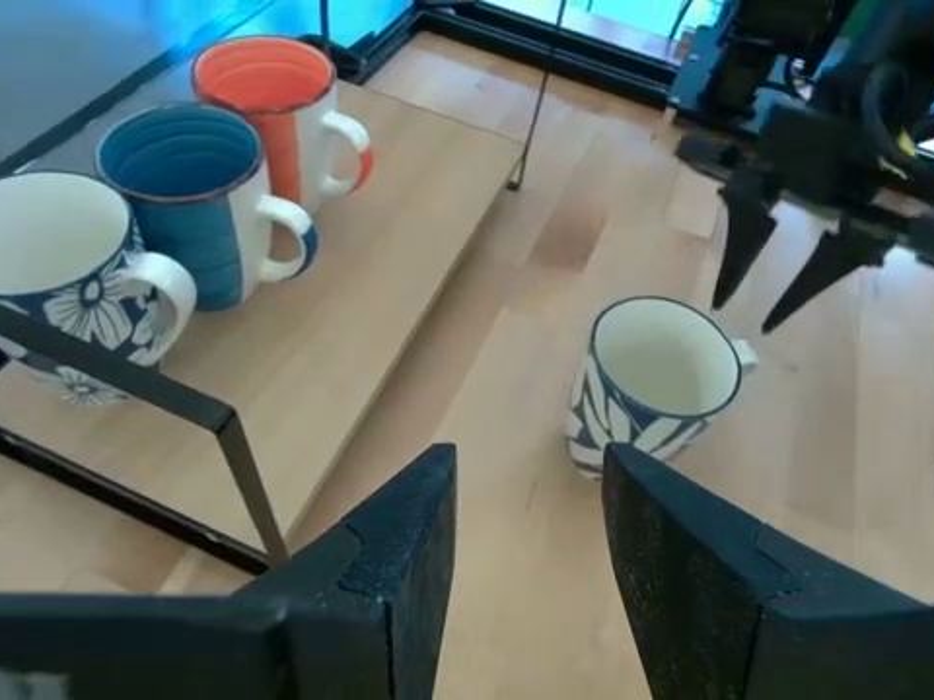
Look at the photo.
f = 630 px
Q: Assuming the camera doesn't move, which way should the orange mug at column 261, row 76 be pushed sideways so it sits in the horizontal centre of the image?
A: right
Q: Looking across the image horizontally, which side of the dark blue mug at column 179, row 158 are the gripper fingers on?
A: right
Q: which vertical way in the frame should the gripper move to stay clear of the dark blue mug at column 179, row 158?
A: down
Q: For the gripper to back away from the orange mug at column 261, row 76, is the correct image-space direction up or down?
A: down
